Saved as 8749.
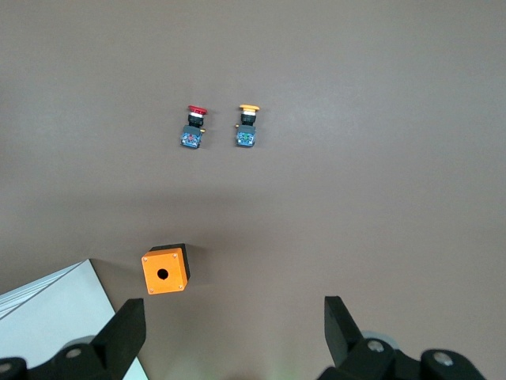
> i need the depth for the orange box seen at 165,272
0.604 meters
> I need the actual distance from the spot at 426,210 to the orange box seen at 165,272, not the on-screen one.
0.551 meters
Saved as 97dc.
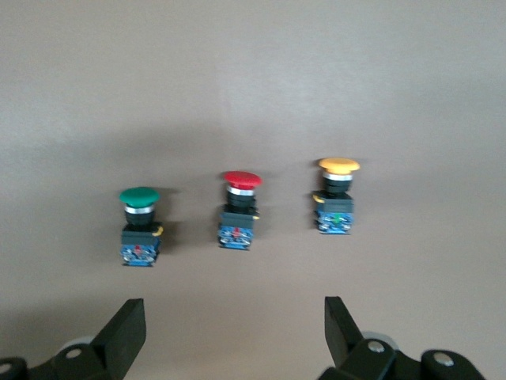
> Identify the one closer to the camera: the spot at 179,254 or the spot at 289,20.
The spot at 289,20
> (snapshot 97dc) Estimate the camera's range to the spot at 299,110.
0.317 meters
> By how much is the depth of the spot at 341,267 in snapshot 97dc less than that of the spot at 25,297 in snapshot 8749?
0.155 meters
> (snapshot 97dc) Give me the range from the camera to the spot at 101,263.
0.343 meters
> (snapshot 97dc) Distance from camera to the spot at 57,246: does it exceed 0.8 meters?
No
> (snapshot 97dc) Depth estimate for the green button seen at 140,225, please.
0.311 meters
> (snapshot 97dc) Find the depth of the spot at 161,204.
0.331 meters
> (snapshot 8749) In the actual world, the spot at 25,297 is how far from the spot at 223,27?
0.601 meters
